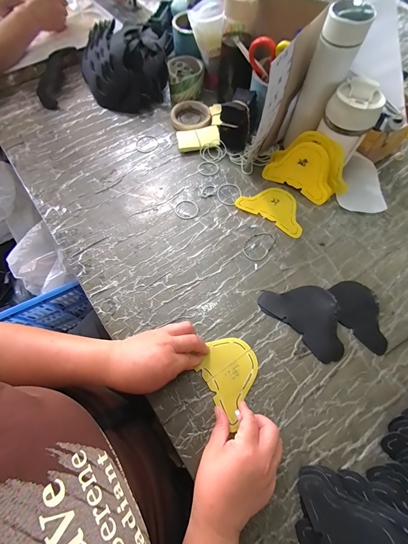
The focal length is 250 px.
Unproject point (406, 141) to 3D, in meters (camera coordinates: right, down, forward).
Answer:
(0.448, -0.288, 0.546)

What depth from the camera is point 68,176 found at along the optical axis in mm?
517

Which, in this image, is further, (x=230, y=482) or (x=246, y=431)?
(x=246, y=431)

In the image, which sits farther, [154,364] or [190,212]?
[190,212]

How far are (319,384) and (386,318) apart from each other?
0.160 meters

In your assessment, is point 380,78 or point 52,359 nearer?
point 52,359

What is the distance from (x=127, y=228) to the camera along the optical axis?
1.554ft

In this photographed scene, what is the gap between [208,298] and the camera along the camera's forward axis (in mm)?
417

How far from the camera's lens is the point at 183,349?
32.6 cm

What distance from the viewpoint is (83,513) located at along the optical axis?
199 millimetres

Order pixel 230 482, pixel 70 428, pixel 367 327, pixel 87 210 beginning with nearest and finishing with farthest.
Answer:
pixel 70 428, pixel 230 482, pixel 367 327, pixel 87 210

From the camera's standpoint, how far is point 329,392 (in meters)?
0.357

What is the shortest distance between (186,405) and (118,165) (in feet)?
1.581

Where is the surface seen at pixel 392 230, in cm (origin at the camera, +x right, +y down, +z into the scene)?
(35.4, -7.8, 46.4)

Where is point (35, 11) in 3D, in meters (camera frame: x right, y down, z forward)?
(-0.433, -0.668, 0.633)

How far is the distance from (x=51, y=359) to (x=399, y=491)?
1.474 feet

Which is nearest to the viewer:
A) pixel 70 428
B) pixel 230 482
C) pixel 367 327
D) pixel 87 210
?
pixel 70 428

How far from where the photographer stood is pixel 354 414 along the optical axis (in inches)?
13.59

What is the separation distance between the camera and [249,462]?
265 millimetres

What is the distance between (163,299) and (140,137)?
1.280 ft

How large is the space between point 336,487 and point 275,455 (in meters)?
0.091

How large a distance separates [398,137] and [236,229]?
0.363m

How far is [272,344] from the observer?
0.385m
